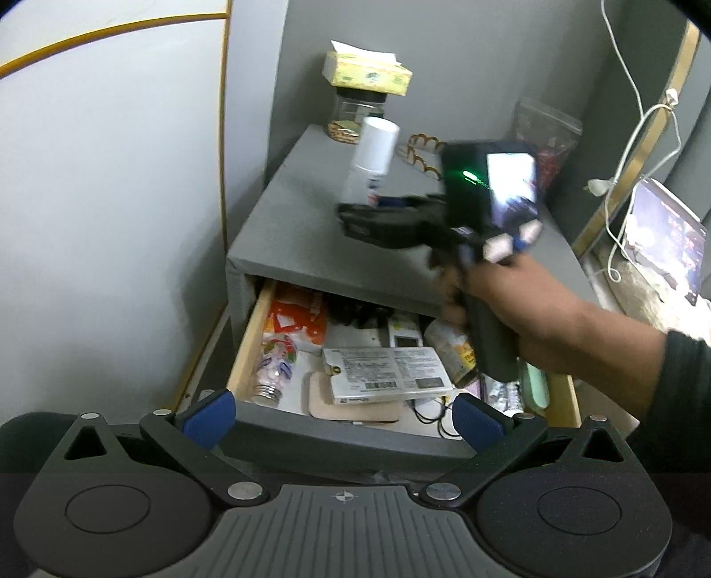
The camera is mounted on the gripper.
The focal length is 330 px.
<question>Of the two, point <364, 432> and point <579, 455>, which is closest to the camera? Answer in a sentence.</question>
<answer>Point <579, 455> is closest.</answer>
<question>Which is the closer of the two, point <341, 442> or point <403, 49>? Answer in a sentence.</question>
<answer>It looks like point <341, 442> is nearer.</answer>
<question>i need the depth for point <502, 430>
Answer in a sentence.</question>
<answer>The depth is 9.5 centimeters.</answer>
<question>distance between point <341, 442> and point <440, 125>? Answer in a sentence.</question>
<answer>I'd say 62.5 centimeters.</answer>
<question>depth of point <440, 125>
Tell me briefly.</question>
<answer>Roughly 58.0 centimeters from the viewpoint.</answer>
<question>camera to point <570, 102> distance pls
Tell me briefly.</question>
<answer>Roughly 47.3 centimeters.</answer>
